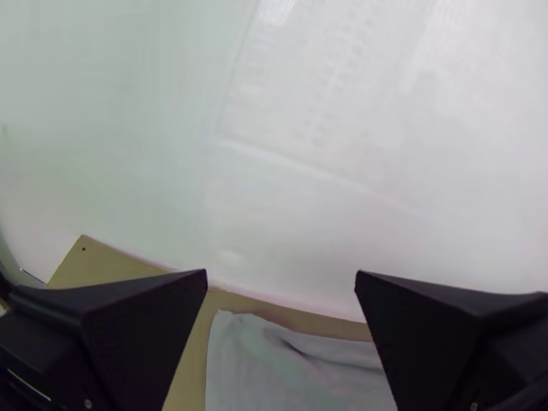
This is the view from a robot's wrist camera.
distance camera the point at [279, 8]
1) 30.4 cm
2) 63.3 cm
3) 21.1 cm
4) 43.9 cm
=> 3) 21.1 cm
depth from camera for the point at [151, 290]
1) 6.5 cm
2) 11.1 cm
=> 1) 6.5 cm
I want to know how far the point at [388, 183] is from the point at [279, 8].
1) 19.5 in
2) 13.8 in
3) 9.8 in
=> 3) 9.8 in
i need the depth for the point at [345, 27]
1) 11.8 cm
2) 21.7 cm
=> 2) 21.7 cm
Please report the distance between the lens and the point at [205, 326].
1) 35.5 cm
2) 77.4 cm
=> 1) 35.5 cm
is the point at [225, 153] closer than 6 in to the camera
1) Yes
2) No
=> 2) No
